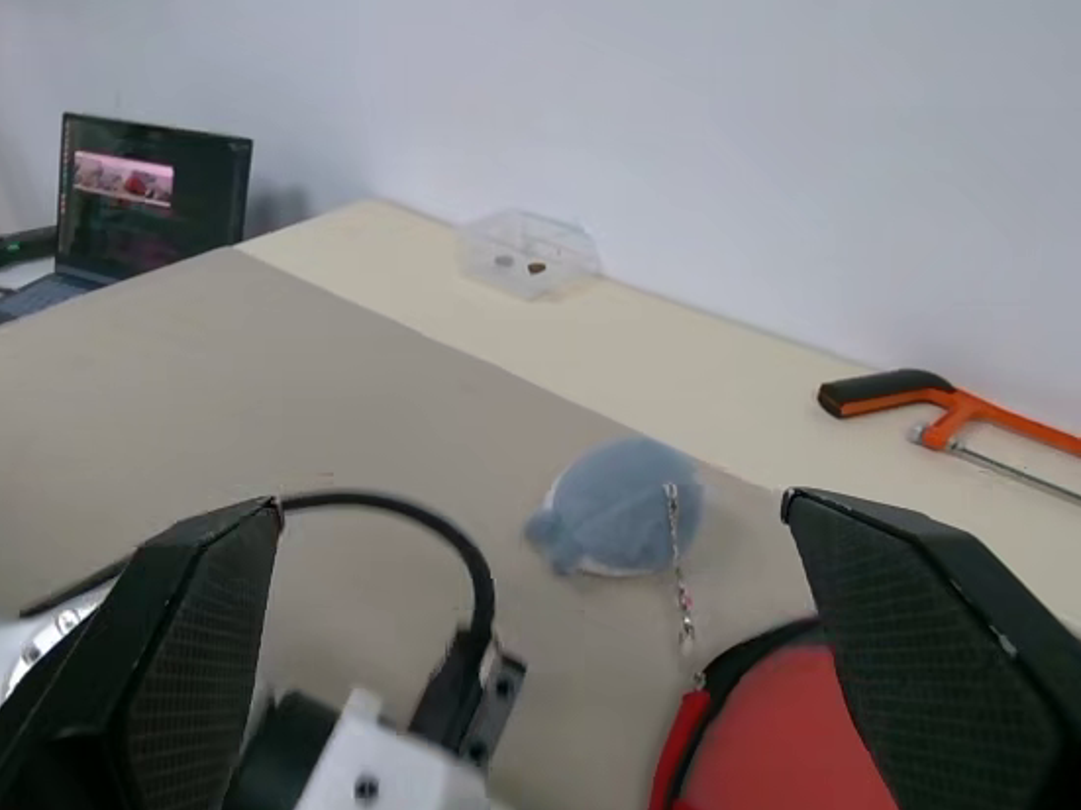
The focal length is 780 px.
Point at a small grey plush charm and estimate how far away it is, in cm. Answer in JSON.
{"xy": [601, 522], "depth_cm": 46.2}
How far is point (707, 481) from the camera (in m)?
0.524
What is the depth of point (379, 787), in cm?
18.1
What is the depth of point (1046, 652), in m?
0.064
